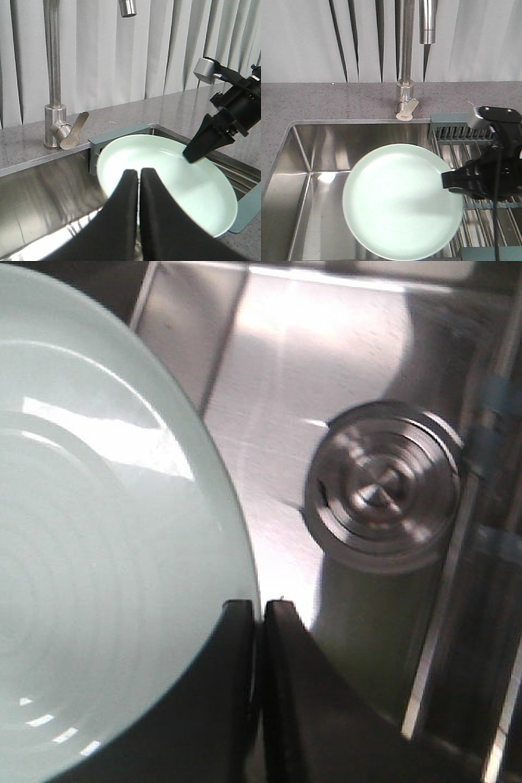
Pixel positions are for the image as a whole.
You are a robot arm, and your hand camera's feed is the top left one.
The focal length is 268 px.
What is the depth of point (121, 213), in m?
0.08
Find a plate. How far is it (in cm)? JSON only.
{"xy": [178, 179], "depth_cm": 38.8}
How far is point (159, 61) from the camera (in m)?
0.95
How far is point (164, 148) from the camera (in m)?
0.42
